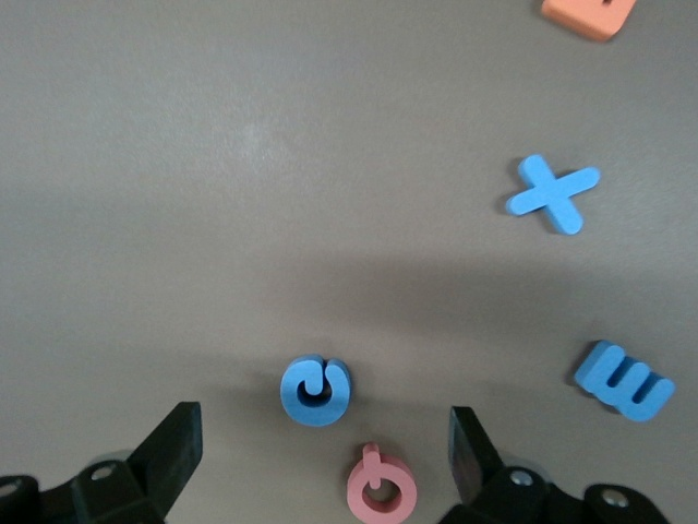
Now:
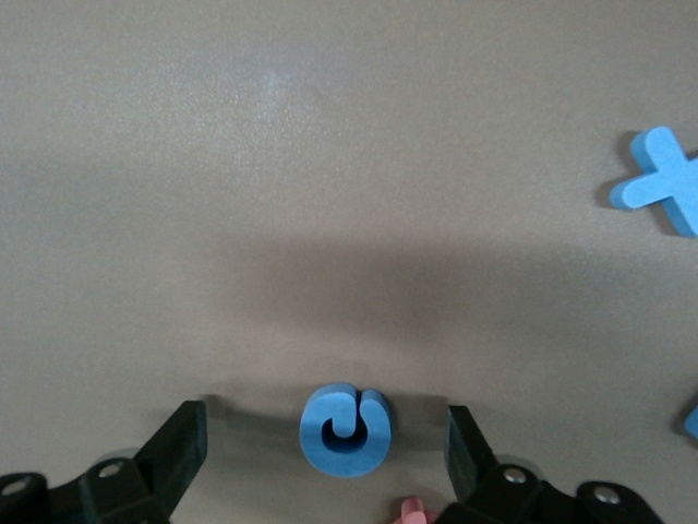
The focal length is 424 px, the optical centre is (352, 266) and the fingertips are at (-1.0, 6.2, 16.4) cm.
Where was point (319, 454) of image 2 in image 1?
[295, 409]
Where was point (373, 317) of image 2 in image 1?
[333, 303]
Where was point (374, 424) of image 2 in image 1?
[337, 384]
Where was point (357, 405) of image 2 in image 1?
[323, 369]
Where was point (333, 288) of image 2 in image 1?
[302, 283]
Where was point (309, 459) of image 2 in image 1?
[288, 412]
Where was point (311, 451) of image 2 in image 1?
[289, 406]
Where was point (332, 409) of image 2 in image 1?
[305, 373]
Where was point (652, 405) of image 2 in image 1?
[550, 364]
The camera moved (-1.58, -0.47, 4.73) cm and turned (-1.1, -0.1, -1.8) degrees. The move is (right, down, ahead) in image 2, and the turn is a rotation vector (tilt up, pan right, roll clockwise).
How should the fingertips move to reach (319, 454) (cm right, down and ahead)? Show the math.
In image 1: (295, 409)
Lens distortion: small
With the camera's turn undone = (295, 409) rotated by (1.1, 0.1, 1.8) degrees = (292, 398)
Disparity in y = 398 - 454 = -56 px
Pixels from centre = 398 - 266 = 132 px
Depth = (focal length × move down - pixels from centre × move ahead) / disparity = (424 × (-0.47) - 132 × 4.73) / (-56) = (-199.28 - 624.36) / (-56) = -823.64 / (-56) = 14.7 cm
Right of the camera = (x - centre x) × depth / focal length = (319 - 352) × 14.7 / 424 = -1.1 cm
Down from the camera = (y - centre y) × depth / focal length = (454 - 266) × 14.7 / 424 = 6.5 cm
From the fingertips = (right, down, depth) - fingertips = (-1.1, 6.5, 14.7) - (-1.0, 6.2, 16.4) = (-0.1, 0.3, -1.7) cm
Would the fingertips close on that exact spot? yes
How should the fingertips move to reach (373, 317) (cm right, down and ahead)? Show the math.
In image 1: (333, 303)
Lens distortion: small
With the camera's turn undone = (333, 303) rotated by (1.1, 0.1, 1.8) degrees = (333, 294)
Disparity in x = 333 - 373 = -40 px
Pixels from centre = 333 - 352 = -19 px
Depth = (focal length × move right - pixels from centre × move ahead) / disparity = (424 × (-1.58) - (-19) × 4.73) / (-40) = (-669.92 - (-89.87)) / (-40) = -580.05 / (-40) = 14.5 cm
Right of the camera = (x - centre x) × depth / focal length = (373 - 352) × 14.5 / 424 = 0.7 cm
Down from the camera = (y - centre y) × depth / focal length = (317 - 266) × 14.5 / 424 = 1.7 cm
From the fingertips = (right, down, depth) - fingertips = (0.7, 1.7, 14.5) - (-1.0, 6.2, 16.4) = (1.7, -4.5, -1.9) cm
Would the fingertips close on that exact spot? no
